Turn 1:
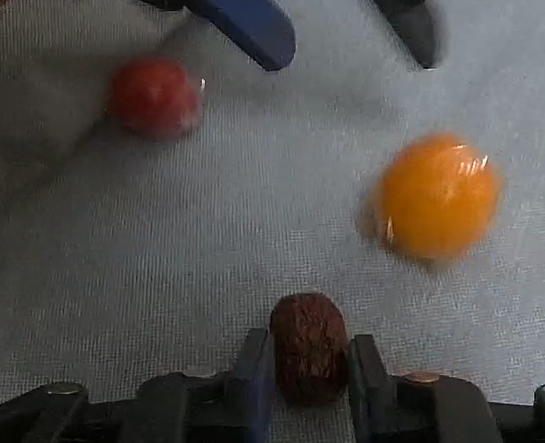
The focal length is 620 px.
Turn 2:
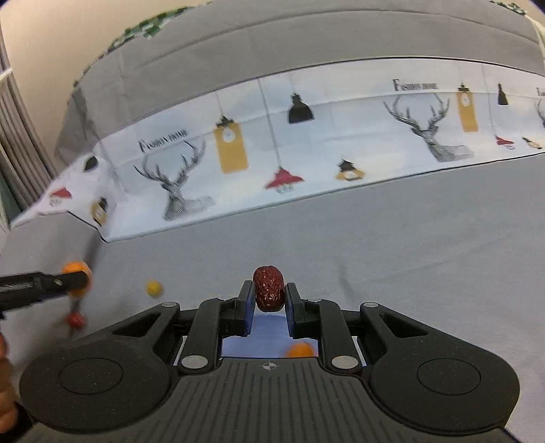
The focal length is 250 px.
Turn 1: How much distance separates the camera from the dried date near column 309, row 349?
5.7 inches
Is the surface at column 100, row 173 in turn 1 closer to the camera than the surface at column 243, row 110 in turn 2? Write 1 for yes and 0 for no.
1
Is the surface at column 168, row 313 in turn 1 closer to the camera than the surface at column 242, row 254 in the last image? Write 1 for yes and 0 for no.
1
